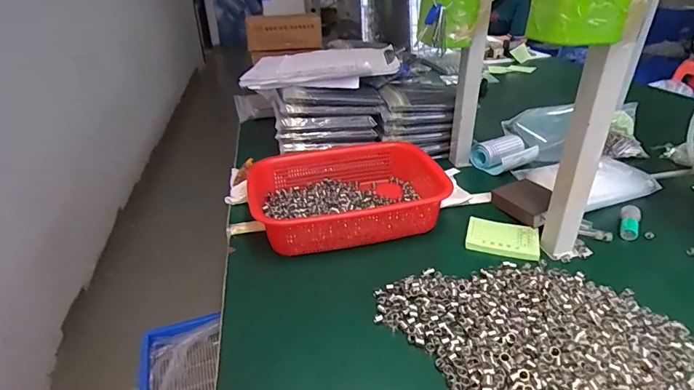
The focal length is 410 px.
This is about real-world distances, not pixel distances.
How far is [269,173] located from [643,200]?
61.6cm

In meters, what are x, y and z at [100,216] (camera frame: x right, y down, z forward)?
(-1.080, 0.094, 1.773)

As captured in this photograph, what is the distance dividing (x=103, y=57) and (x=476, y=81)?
0.93 meters

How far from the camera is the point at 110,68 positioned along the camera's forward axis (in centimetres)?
110.1

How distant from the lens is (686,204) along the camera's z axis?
667 mm

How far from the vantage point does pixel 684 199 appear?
67.9 centimetres

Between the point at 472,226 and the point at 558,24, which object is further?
the point at 472,226

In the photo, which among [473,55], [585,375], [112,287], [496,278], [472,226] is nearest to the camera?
[585,375]

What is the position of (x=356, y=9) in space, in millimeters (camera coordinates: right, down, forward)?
(47, -970, 2116)

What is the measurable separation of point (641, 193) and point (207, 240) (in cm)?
184.8

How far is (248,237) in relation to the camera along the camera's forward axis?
2.009ft

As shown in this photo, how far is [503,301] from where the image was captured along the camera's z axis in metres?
0.47

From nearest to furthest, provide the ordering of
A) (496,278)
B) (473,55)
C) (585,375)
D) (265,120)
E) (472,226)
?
(585,375), (496,278), (472,226), (473,55), (265,120)

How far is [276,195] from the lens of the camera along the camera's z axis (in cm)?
68.9

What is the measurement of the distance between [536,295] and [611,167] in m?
0.34

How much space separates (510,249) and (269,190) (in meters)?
0.38

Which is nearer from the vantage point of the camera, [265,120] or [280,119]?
[280,119]

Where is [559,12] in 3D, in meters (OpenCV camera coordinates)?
(0.202, -0.173, 0.386)

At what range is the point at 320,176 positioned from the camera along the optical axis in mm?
711

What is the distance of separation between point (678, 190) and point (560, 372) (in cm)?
53.5

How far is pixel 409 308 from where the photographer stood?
1.534ft

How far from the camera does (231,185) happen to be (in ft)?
2.38

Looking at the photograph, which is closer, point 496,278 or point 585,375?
point 585,375
